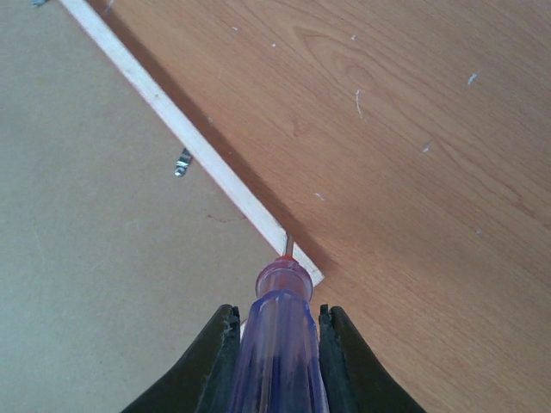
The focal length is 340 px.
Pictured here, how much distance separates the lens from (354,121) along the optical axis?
27.3 cm

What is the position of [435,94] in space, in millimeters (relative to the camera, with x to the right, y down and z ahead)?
(135, -94, 283)

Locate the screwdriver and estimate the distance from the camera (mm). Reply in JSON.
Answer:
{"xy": [277, 343], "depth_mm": 92}

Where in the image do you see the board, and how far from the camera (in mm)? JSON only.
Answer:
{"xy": [370, 155], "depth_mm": 269}

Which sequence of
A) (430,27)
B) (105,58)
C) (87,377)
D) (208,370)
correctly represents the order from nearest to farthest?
(208,370) < (87,377) < (105,58) < (430,27)

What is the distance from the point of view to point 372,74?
0.281 meters

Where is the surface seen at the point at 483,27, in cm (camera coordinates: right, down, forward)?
(18.6, -15.8, 29.8)

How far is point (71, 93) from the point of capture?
0.253 metres

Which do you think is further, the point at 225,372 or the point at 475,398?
the point at 475,398

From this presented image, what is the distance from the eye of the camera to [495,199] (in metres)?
0.271

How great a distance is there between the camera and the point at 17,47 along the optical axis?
25.5cm

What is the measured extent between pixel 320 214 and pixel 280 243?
1.52 inches

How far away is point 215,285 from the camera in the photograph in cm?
24.4

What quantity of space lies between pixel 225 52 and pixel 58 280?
8.46 inches

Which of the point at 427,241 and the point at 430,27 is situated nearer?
the point at 427,241

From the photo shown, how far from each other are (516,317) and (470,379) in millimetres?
60

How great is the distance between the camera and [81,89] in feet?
0.835

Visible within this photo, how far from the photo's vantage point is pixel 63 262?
23.7cm

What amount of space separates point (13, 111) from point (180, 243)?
15.9cm
